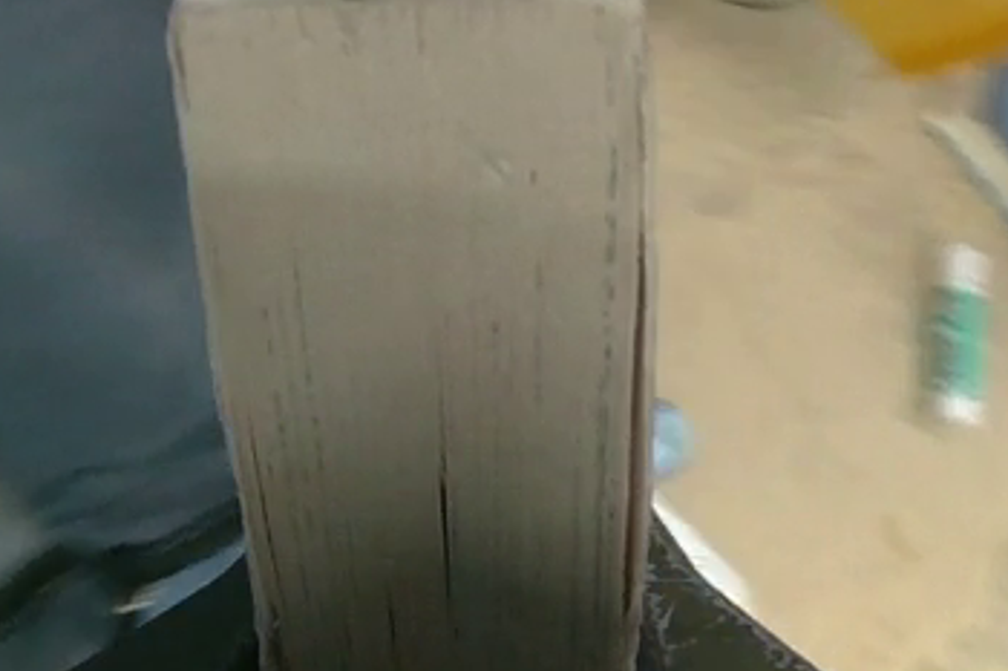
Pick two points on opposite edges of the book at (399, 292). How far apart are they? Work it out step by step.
Actual span ~ 2.4 cm
Endpoints: (209, 312), (645, 268)
Apparent span = sqrt((645 - 209)**2 + (312 - 268)**2) = 438 px
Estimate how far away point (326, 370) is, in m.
0.070
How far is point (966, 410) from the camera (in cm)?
57.4
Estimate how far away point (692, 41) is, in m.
0.510
